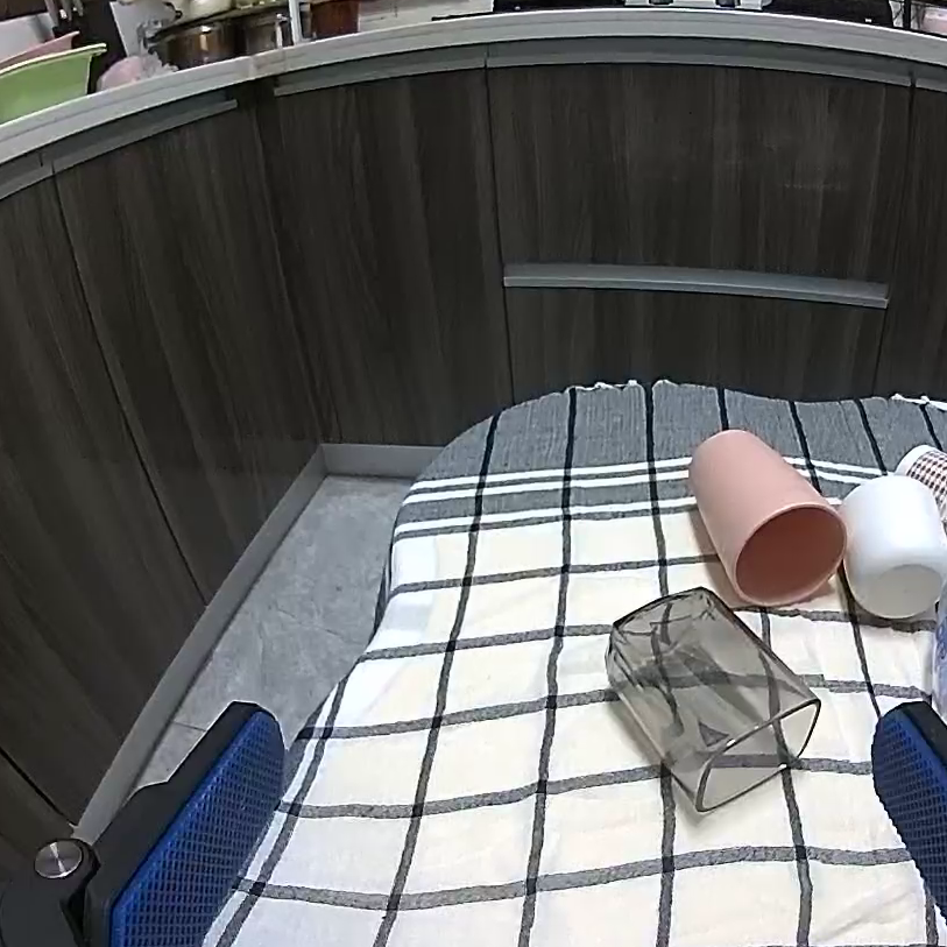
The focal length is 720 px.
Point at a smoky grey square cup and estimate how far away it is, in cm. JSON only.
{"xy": [709, 700], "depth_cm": 30.8}
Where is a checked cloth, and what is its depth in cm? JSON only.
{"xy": [541, 939], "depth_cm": 26.5}
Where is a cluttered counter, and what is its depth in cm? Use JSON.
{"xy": [377, 48], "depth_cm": 85.4}
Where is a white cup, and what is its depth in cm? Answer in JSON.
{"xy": [898, 545], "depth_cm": 37.9}
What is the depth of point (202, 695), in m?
0.959
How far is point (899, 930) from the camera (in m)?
0.254
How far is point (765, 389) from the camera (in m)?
1.131
